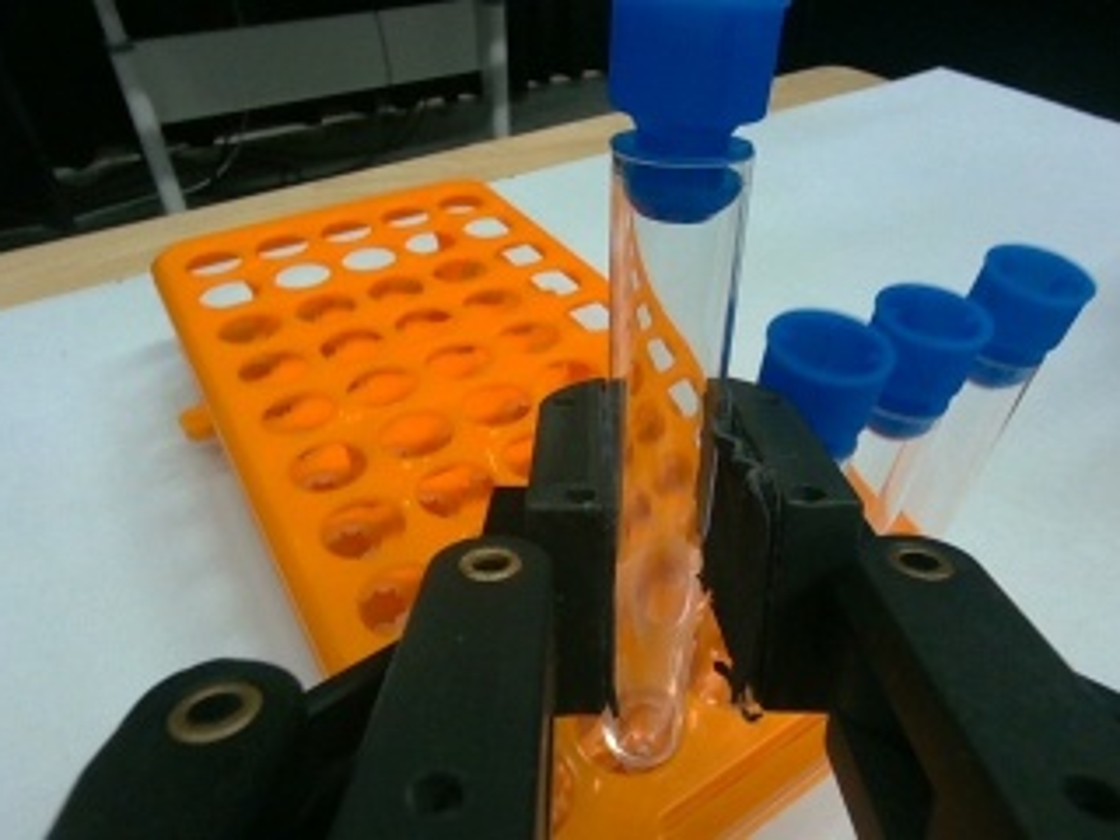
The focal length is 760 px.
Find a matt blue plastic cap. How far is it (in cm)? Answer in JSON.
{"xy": [1034, 288], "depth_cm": 11.4}
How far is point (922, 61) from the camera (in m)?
1.161
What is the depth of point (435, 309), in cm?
23.3
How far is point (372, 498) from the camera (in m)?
0.173
